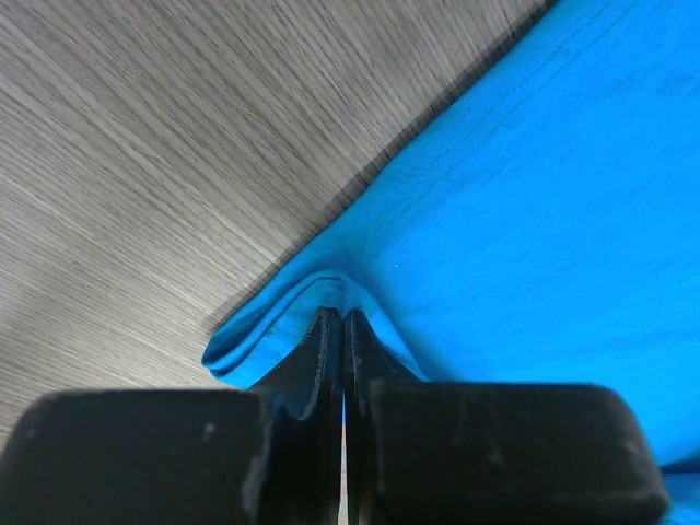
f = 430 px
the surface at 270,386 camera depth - 8 centimetres
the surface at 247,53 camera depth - 12 centimetres
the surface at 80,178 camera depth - 13 centimetres
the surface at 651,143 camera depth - 16 centimetres
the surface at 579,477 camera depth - 3 centimetres
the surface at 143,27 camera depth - 11 centimetres
